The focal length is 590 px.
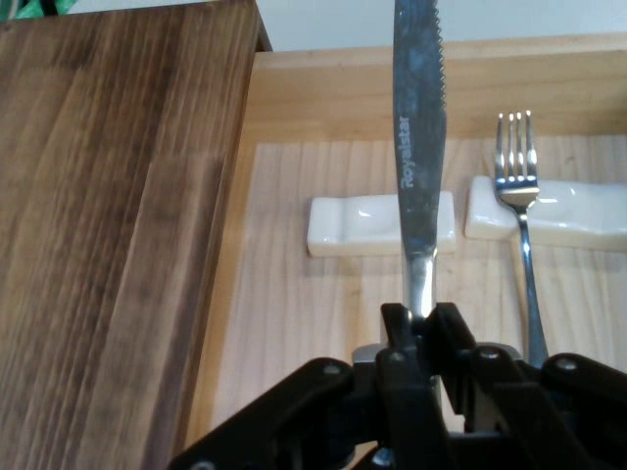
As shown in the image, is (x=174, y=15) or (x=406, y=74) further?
(x=174, y=15)

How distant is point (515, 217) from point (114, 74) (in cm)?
29.1

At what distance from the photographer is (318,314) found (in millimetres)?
422

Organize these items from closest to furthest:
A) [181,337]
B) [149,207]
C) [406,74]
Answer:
[406,74]
[181,337]
[149,207]

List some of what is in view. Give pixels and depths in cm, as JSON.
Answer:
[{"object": "blade", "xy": [418, 148], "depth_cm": 17.4}]

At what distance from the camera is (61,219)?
0.367m

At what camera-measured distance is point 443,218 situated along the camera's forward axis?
41.3 cm

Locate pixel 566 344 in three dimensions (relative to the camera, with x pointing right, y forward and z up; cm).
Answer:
(16.1, 38.1, -7.0)

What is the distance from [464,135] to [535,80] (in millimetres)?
71

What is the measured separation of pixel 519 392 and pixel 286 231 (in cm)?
35.1

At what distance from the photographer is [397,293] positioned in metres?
0.417

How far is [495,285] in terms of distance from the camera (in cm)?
40.6

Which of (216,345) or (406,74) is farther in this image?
(216,345)

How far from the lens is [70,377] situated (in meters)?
0.320

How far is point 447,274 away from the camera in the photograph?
41.5 centimetres

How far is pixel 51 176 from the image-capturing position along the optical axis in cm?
38.2

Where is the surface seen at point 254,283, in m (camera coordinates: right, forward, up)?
(-0.045, 0.443, -0.037)

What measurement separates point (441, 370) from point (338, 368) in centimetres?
4.2
